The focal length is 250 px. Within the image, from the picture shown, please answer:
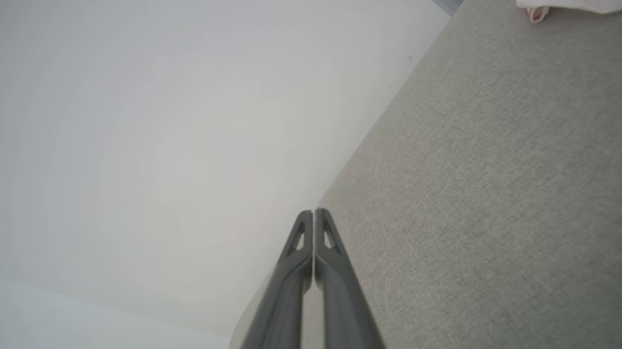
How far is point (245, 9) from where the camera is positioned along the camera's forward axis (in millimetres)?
475

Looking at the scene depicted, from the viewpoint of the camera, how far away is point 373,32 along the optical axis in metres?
0.517

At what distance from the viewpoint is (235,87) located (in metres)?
0.521

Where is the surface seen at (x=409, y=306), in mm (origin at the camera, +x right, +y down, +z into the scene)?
(78, 105, 197)

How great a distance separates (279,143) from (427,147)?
0.381 meters

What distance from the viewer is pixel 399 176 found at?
0.907 feet

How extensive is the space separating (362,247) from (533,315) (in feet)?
0.525

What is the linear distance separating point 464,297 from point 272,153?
48.5cm

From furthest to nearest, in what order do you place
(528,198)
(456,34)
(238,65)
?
(238,65) > (456,34) > (528,198)

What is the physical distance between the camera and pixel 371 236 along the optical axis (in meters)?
0.273

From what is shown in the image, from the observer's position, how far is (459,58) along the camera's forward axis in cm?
28.4

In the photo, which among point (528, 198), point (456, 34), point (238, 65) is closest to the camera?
point (528, 198)

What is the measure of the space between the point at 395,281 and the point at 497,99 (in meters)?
0.177

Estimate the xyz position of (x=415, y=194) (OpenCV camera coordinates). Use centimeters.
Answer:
(10.1, 1.9, 24.2)

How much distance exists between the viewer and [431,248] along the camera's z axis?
202 millimetres

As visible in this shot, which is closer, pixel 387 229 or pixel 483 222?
pixel 483 222

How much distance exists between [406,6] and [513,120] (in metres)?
0.435

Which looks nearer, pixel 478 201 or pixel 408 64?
pixel 478 201

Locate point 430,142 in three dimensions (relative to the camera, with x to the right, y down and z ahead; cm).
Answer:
(12.3, -3.3, 25.8)

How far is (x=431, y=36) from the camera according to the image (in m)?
0.522

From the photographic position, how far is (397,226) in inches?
9.59

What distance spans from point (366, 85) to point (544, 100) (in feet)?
1.389

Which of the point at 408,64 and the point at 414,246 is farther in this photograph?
the point at 408,64
